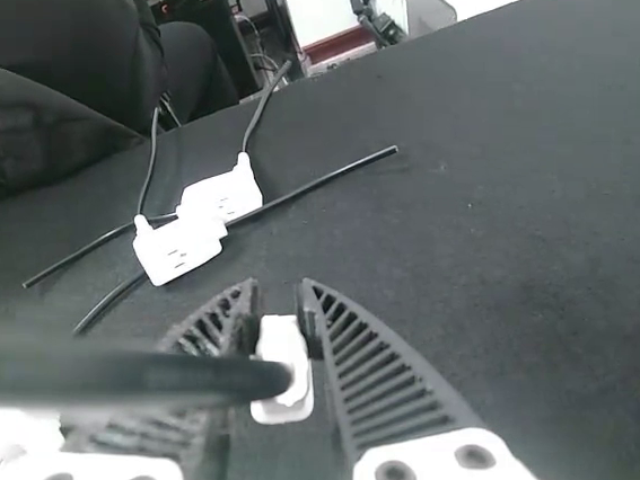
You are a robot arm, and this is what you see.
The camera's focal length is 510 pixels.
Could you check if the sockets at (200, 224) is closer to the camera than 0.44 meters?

yes

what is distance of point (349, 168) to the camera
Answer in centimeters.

I'd estimate 34.6 centimeters.

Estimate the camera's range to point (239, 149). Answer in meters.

I'd say 0.397 meters.

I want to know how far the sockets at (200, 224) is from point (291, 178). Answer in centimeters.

Approximately 7.5 centimeters.

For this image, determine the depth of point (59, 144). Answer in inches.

Point (59, 144) sits about 15.8 inches away.

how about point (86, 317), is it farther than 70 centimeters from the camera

no

